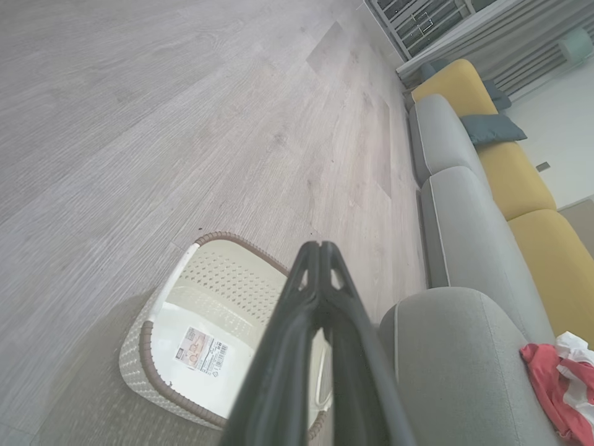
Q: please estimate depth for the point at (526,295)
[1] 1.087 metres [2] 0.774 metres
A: [1]
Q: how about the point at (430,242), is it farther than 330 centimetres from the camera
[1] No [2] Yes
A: [1]
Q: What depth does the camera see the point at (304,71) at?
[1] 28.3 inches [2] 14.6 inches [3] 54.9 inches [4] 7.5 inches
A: [3]
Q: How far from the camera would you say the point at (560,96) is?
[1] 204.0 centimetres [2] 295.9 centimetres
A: [2]
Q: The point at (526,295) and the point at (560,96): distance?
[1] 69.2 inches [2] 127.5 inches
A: [2]
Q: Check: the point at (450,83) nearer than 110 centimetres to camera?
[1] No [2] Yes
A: [1]
